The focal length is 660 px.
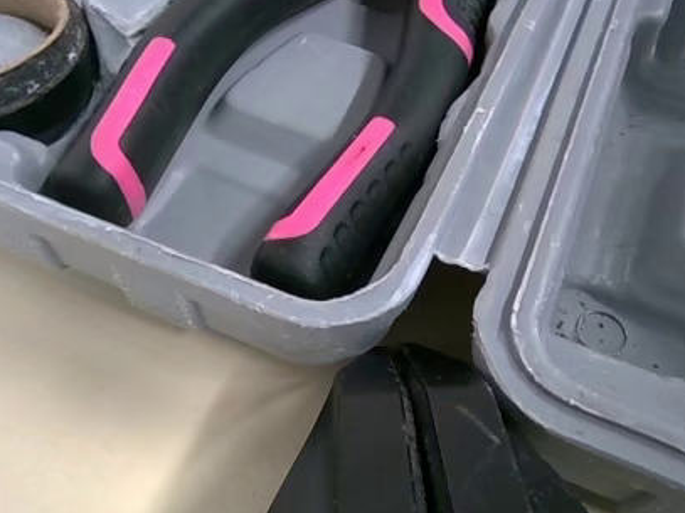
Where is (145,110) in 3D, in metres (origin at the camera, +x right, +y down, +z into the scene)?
(-0.029, -0.021, 0.096)

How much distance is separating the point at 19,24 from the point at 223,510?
9.1cm

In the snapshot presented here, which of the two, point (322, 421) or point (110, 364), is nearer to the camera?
point (322, 421)

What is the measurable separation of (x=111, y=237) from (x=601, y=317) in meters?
0.073

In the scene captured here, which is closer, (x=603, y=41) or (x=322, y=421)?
(x=322, y=421)

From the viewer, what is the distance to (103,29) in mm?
114

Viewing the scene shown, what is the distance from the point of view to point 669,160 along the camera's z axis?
12.0 cm

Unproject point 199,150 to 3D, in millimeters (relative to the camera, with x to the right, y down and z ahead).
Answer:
(-24, -17, 110)

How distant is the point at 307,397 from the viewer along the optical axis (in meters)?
0.099

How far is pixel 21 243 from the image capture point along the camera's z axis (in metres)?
0.089

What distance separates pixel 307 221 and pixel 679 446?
51 millimetres

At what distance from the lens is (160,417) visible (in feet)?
0.320

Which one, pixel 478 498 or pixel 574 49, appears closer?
pixel 478 498

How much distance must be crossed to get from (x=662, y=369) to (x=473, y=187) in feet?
0.138

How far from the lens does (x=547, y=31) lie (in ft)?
0.346

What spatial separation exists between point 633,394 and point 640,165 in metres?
0.059

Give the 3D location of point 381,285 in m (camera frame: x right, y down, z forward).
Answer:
(0.004, 0.004, 0.079)

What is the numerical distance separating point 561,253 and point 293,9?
7.0 cm

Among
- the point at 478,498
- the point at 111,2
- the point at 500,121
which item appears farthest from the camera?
the point at 111,2

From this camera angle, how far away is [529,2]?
108 mm

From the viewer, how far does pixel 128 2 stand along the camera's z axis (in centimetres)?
11.4

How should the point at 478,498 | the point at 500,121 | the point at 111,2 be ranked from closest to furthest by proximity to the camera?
the point at 478,498 < the point at 500,121 < the point at 111,2

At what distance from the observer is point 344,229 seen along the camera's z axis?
87mm
